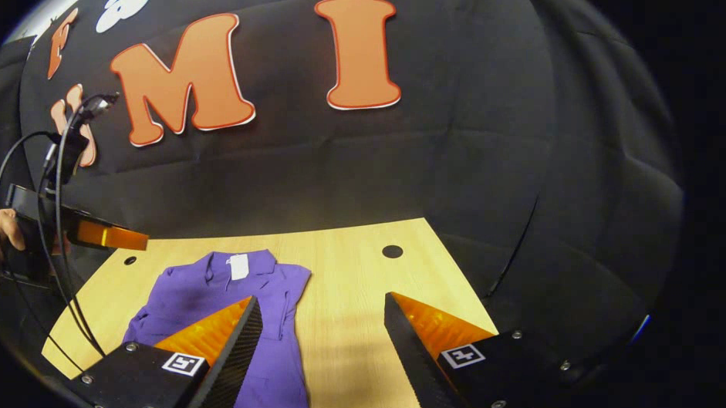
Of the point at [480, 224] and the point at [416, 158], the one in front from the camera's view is the point at [416, 158].
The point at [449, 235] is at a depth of 77cm.
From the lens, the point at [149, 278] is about 47cm away.
